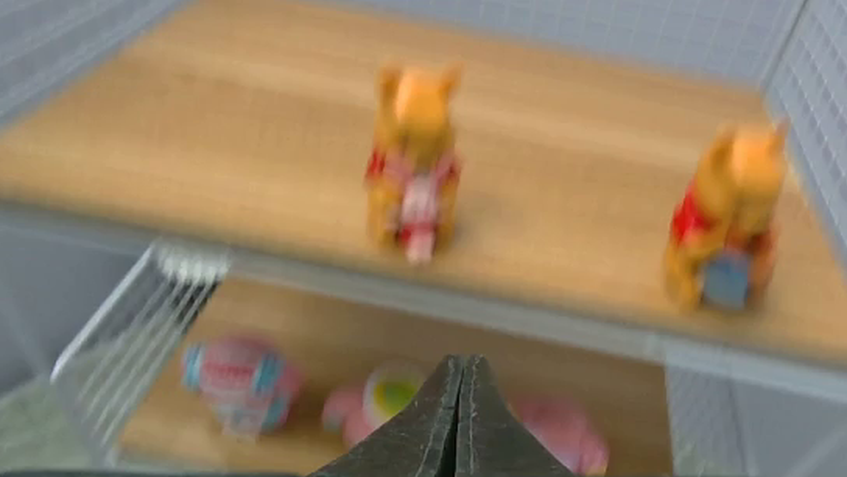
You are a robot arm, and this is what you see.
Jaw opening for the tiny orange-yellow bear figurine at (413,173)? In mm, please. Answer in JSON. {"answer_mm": 26}
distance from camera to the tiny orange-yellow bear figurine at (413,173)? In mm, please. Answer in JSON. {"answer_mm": 175}
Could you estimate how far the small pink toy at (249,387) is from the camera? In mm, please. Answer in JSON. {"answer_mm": 284}
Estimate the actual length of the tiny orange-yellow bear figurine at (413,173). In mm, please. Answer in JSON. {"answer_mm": 55}
